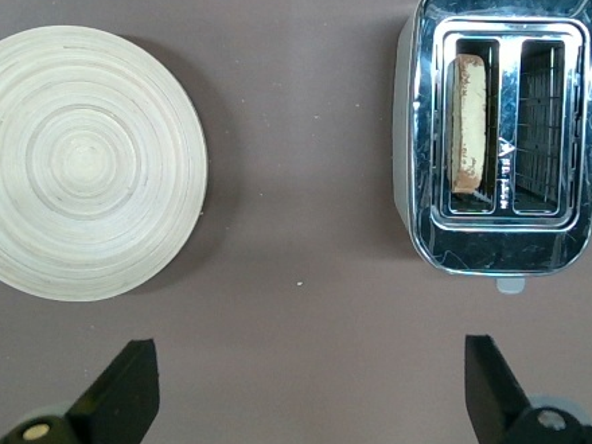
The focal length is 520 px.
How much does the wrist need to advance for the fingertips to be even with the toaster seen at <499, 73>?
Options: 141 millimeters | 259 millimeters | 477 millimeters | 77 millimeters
259 millimeters
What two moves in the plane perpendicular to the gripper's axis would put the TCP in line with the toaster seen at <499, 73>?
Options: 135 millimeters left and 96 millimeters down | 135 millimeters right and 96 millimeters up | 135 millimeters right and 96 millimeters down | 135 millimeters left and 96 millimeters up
135 millimeters right and 96 millimeters up
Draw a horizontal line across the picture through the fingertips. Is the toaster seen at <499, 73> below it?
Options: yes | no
no
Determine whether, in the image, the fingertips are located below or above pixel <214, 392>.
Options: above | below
above
